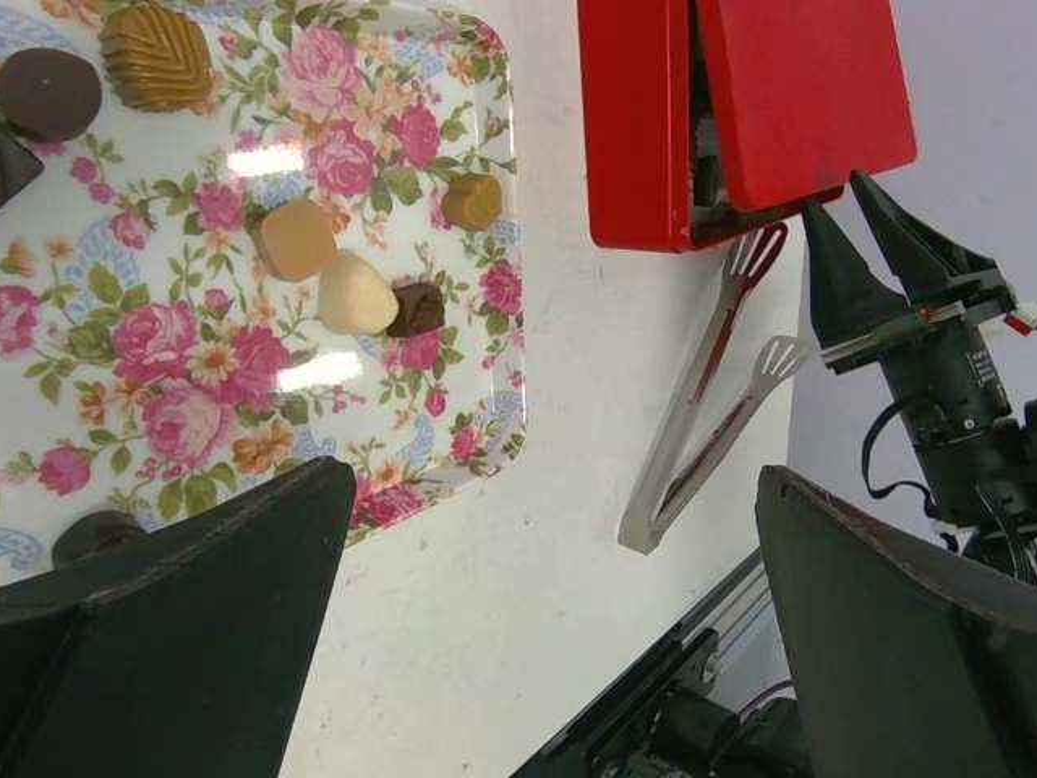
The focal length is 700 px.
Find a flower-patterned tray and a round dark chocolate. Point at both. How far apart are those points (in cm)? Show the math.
Flower-patterned tray: pixel (122, 376), depth: about 22.8 cm
Round dark chocolate: pixel (51, 81), depth: about 18.8 cm
Gap in the image plane: about 7.9 cm
Depth gap = 22.8 - 18.8 = 4.0 cm
Distance = sqrt(gap in the image plane^2 + depth gap^2) = sqrt(7.9^2 + 4.0^2) = 8.9 cm
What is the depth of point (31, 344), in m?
0.207
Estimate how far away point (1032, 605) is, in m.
0.075
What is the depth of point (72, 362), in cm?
21.6
